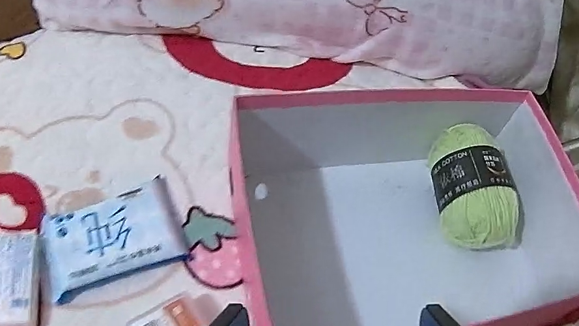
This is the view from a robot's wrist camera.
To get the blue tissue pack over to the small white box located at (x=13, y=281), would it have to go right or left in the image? Left.
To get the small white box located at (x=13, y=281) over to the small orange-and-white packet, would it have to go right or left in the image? Right.
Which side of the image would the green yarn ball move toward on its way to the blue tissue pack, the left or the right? Left.
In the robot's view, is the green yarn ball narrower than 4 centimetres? No.
